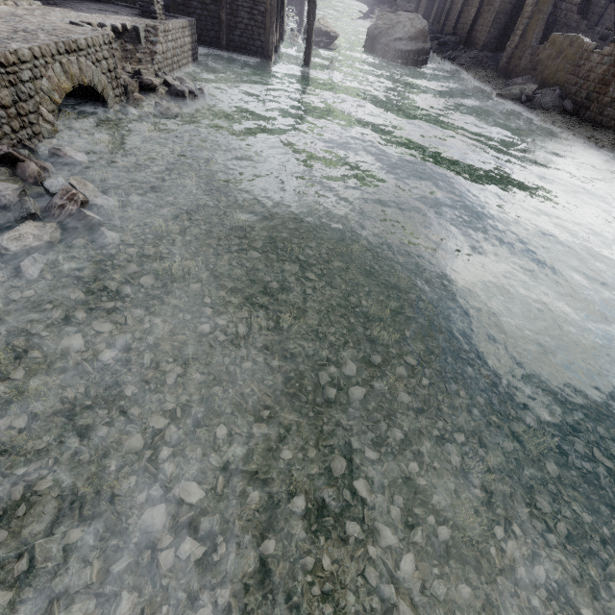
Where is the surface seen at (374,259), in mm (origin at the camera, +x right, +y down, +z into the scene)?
(1483, -1056, 6828)

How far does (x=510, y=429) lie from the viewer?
14.7 ft

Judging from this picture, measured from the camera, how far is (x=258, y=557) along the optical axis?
2.93m

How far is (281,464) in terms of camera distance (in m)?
3.54

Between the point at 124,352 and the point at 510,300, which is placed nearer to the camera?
the point at 124,352

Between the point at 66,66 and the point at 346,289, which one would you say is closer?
the point at 346,289

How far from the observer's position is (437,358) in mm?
5152

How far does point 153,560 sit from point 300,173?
904 centimetres

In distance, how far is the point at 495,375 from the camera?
5.16 meters

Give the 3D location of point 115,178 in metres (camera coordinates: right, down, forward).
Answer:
(-4.21, -2.84, 6.75)

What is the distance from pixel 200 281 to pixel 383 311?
327 centimetres

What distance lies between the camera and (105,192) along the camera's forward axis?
626 cm

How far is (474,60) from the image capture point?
1156 inches

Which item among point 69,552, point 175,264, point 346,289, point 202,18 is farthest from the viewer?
point 202,18

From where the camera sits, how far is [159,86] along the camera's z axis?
10211 millimetres

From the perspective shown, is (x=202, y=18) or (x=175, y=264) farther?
(x=202, y=18)

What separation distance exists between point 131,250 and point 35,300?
1.55 meters

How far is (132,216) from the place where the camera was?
19.6ft

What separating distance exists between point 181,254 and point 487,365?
18.8ft

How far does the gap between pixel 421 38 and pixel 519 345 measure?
36586mm

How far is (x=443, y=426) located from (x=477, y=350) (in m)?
1.85

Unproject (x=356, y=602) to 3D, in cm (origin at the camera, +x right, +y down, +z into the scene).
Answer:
(45, 273, 285)

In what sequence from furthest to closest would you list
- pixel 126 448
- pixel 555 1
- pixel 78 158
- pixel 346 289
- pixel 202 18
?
pixel 555 1
pixel 202 18
pixel 78 158
pixel 346 289
pixel 126 448
